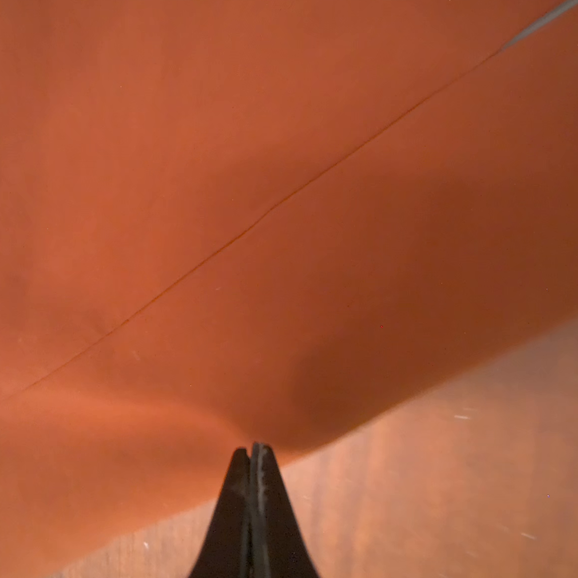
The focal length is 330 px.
Checking alignment with the orange cloth at (170, 219): does the arm go left or right? left
The orange cloth at (170, 219) — how far ahead of the fingertips along the approach axis? (in cm) Round it. 6 centimetres
